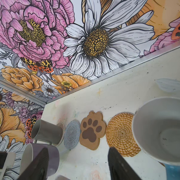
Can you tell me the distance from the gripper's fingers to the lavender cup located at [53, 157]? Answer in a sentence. I'd put it at 240 millimeters.
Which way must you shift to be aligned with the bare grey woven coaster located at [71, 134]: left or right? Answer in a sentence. I'm going with left.
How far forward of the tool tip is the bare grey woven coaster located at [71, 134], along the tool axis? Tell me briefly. Roughly 246 millimeters ahead of the tips.
